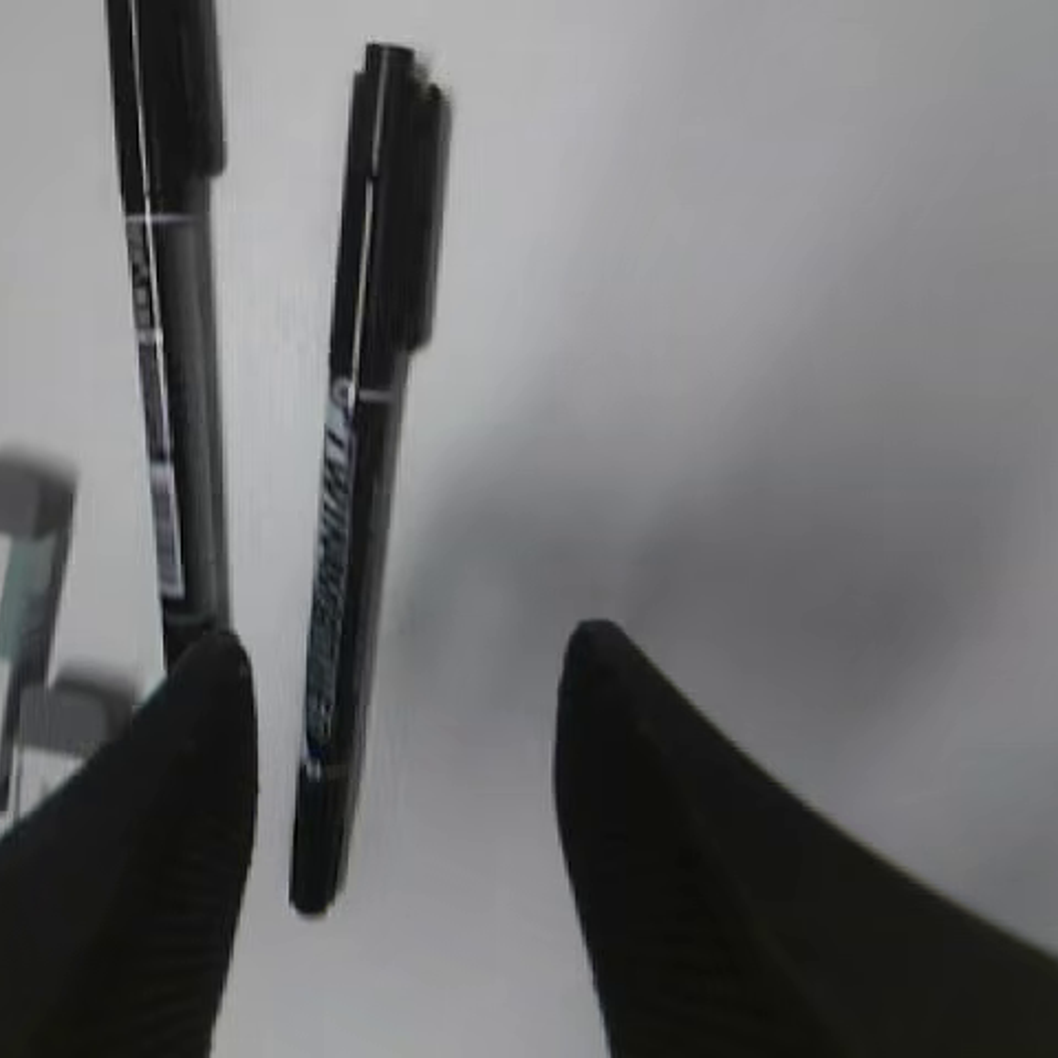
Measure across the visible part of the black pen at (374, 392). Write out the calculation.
Real size ≈ 14.0 cm
Edge pixels: (332, 900), (403, 50)
Size in the image = √((403 - 332)² + (900 - 50)²) = 853 px
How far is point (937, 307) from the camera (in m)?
0.159
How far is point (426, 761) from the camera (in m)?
0.184
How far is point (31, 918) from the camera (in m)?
0.069
